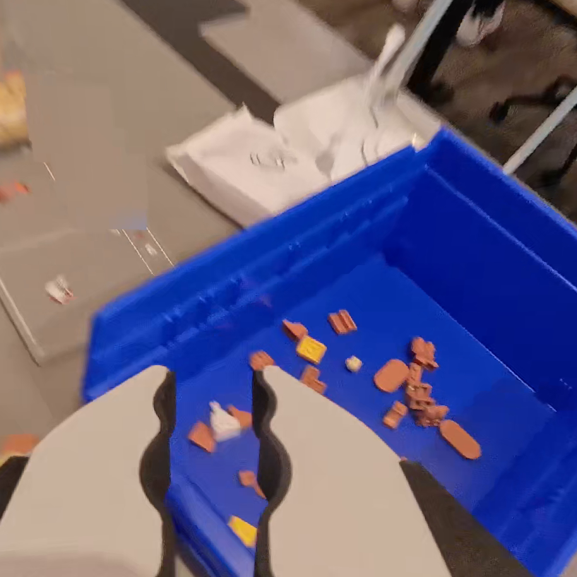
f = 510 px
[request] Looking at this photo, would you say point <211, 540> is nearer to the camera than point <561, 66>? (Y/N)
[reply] Y
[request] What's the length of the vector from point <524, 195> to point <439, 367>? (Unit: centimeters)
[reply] 12.2 centimeters
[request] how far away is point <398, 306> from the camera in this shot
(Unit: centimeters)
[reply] 42.2 centimeters
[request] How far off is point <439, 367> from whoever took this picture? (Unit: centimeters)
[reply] 39.4 centimeters
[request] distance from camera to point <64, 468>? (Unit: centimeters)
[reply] 8.1 centimeters
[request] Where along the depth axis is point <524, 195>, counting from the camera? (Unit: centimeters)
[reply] 37.3 centimeters
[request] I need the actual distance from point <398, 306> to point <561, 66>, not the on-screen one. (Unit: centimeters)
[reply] 292.6 centimeters
